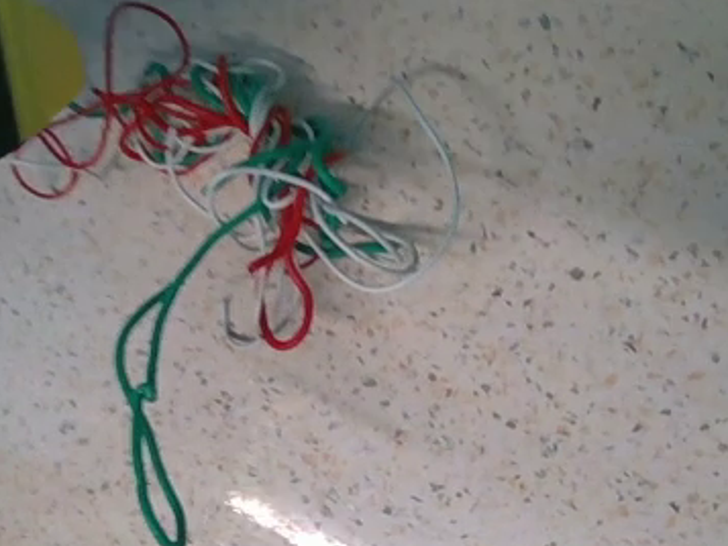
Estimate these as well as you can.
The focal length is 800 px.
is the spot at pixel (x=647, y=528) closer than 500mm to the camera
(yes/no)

yes

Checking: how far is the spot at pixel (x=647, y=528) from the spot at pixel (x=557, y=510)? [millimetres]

23mm

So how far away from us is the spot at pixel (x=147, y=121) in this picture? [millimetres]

280mm

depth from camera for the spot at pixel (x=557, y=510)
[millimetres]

224mm

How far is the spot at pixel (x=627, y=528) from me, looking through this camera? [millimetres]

217mm

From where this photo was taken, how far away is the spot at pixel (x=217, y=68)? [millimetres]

268mm

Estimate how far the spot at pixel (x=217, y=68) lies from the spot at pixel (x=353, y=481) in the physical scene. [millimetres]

143mm

